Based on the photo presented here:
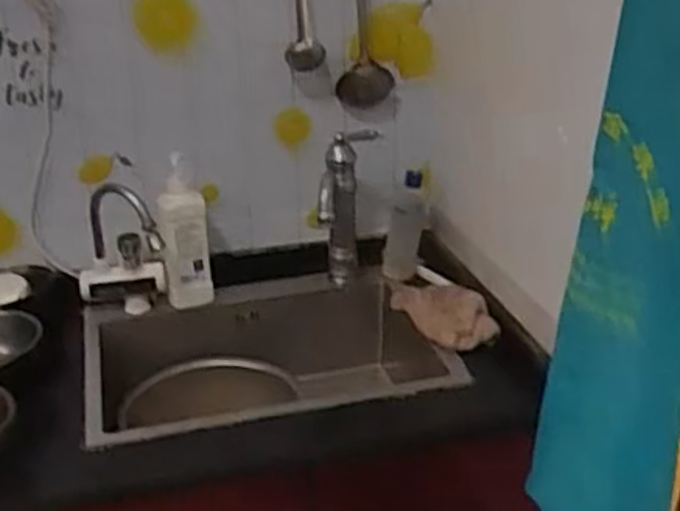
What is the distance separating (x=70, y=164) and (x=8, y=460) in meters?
0.513

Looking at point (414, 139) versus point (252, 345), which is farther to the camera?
point (414, 139)

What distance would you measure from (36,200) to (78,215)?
0.078m

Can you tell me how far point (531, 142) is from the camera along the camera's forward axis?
1690 millimetres

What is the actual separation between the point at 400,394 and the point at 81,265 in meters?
0.621

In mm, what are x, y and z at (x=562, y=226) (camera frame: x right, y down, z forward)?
(456, -59, 1825)

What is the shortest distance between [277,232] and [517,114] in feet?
1.666

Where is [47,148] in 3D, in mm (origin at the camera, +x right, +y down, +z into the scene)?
(-507, -185, 1500)

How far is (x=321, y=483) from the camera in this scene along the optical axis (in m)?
1.589

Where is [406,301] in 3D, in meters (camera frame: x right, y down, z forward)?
(0.117, 0.080, 1.545)

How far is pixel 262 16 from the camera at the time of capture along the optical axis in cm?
145.0

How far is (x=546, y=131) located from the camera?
1.672 meters

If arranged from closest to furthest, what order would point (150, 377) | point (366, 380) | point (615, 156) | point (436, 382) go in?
point (615, 156), point (436, 382), point (150, 377), point (366, 380)

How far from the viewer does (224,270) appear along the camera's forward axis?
1.742 meters

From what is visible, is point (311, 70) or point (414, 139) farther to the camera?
point (414, 139)

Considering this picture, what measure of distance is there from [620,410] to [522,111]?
0.841 m

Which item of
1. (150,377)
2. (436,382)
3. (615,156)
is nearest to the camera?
(615,156)

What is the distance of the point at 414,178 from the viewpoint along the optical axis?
5.485ft

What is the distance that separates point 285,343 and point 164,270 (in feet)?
0.886

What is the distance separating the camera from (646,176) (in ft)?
2.865

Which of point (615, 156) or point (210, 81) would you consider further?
point (210, 81)

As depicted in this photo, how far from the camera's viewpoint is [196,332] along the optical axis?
1594 mm

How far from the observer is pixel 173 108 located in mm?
1522
